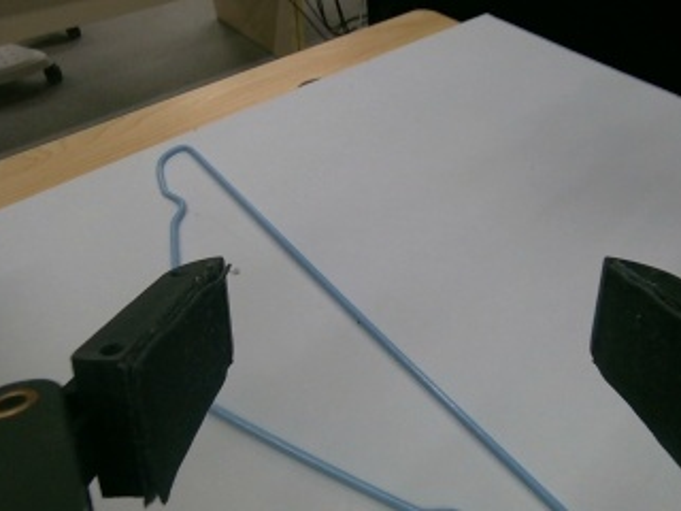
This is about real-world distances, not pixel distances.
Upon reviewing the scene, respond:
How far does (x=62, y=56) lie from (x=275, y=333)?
187.5 cm

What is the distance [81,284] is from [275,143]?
18.3 centimetres

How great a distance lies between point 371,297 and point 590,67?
1.273 ft

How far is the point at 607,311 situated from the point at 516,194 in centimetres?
27.8

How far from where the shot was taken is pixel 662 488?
209 millimetres

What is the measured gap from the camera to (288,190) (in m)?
0.354

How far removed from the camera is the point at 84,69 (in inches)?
64.36

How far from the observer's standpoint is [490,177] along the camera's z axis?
14.23 inches

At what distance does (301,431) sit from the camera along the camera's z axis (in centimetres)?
23.3

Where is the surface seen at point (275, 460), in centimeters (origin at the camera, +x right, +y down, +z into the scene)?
(-3.1, 9.9, 22.4)

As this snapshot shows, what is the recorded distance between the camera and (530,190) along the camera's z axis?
35.1cm

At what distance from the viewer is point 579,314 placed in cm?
27.5

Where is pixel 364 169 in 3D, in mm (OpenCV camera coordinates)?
(20, -69, 369)

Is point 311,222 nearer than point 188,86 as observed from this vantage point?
Yes

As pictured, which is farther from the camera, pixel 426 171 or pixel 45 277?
pixel 426 171

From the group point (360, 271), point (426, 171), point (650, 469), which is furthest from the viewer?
point (426, 171)

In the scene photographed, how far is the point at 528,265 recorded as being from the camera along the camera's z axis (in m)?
0.302
